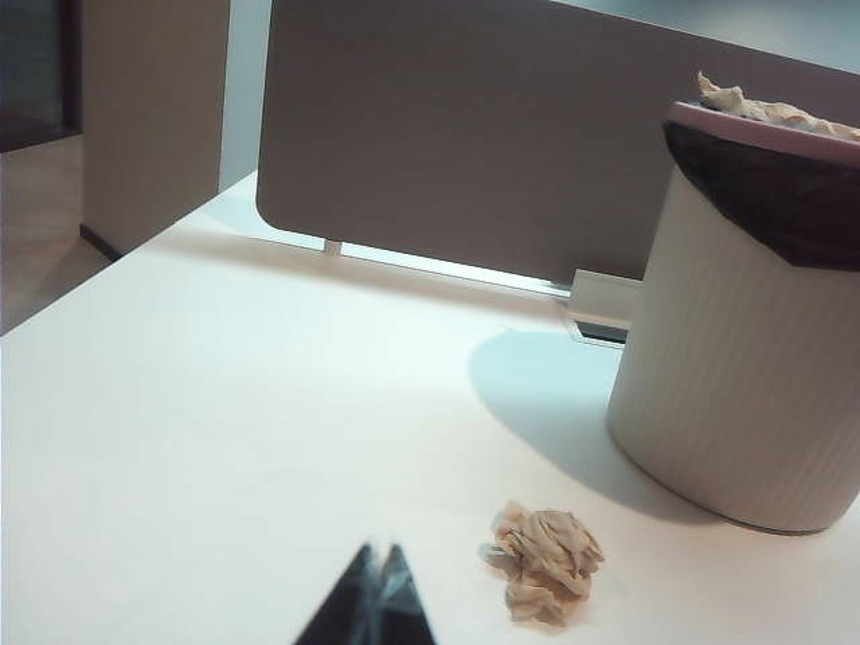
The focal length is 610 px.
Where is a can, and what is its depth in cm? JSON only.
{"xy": [741, 348], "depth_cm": 39.6}
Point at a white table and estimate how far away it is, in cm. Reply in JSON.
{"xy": [203, 444], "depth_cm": 40.0}
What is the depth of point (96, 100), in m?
2.38
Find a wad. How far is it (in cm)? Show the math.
Pixel: (544, 562)
Endpoints: (485, 557), (592, 575)
Size in pixels = √((592 − 485)² + (575 − 557)²) = 109 px
True size ≈ 6.1 cm
Distance = focal length × true size ÷ size in pixels = 610 × 6.1 ÷ 109 = 34.1 cm
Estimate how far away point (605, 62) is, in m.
0.71
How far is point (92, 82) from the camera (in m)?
2.36
